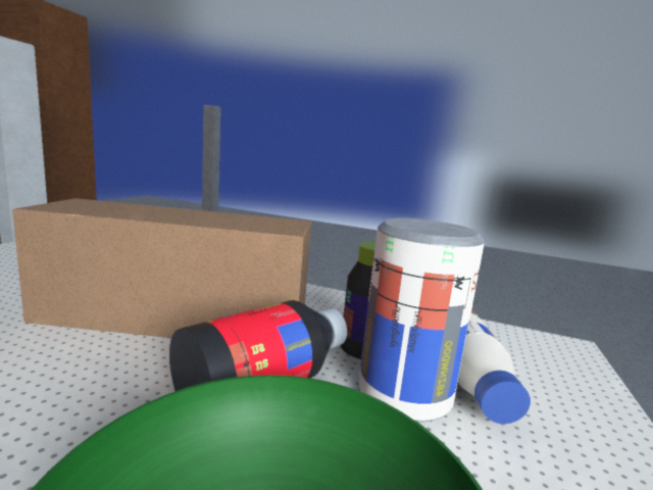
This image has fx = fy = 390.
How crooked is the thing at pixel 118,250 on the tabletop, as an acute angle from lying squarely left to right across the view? 3°
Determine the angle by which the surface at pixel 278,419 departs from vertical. 35°
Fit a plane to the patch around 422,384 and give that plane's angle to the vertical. 0°
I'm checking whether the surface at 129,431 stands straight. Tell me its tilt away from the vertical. 14°
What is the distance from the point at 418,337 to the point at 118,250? 9.4 inches
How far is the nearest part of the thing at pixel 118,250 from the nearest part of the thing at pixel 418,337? 2.4 inches
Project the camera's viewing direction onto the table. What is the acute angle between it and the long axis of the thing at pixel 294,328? 45°
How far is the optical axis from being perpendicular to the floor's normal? 14°
